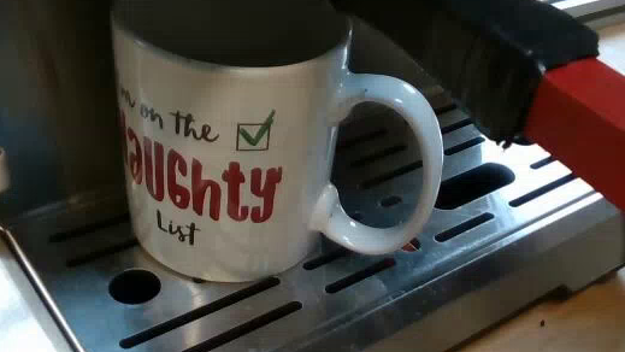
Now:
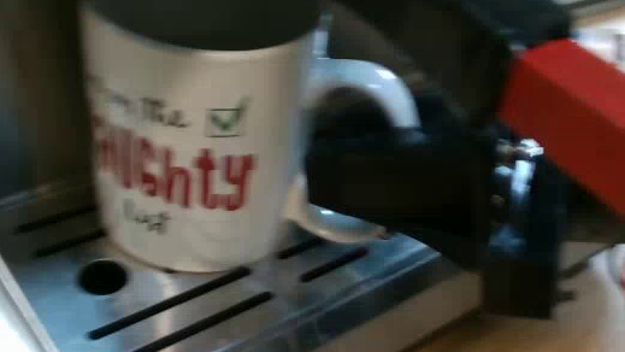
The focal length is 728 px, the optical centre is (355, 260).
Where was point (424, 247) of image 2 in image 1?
[450, 259]
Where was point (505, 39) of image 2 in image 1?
[531, 58]
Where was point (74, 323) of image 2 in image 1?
[106, 332]
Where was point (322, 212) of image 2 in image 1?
[350, 223]
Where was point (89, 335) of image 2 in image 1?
[121, 344]
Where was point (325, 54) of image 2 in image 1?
[354, 64]
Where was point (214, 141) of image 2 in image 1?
[243, 155]
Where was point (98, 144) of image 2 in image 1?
[129, 156]
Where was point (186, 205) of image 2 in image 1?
[214, 217]
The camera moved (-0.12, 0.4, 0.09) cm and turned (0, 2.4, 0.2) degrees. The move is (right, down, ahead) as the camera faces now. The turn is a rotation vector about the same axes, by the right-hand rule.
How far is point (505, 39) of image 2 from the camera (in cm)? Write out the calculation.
Match in image 1: (531, 58)
Lens distortion: small
With the camera's turn undone = (531, 58) rotated by (0, -2.4, -0.2) degrees = (498, 59)
Parallax in y = 59 - 39 = 20 px
Pixels from centre = 59 - 260 = -201 px
Depth = (focal length * move down - pixels from centre * move ahead) / parallax = (728 * 0.4 - (-201) * 0.09) / 20 = (291.2 - (-18.09)) / 20 = 309.29 / 20 = 15.5 cm
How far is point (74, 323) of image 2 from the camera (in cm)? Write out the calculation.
Match in image 1: (106, 332)
Lens distortion: small
With the camera's turn undone = (106, 332) rotated by (0, -2.4, -0.2) degrees = (72, 334)
Parallax in y = 334 - 323 = 11 px
Pixels from centre = 334 - 260 = 74 px
Depth = (focal length * move down - pixels from centre * move ahead) / parallax = (728 * 0.4 - 74 * 0.09) / 11 = (291.2 - 6.66) / 11 = 284.54 / 11 = 25.9 cm
